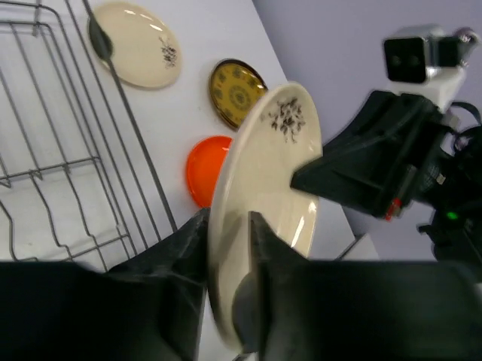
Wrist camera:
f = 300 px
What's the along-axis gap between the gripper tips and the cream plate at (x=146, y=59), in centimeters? 38.2 cm
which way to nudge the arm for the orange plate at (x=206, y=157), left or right left
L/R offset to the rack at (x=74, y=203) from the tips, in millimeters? left by 206 mm
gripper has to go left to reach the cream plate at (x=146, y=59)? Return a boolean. true
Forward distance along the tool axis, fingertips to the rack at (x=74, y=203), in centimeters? 13.2 cm
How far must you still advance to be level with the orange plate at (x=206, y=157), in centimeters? 27.0 cm
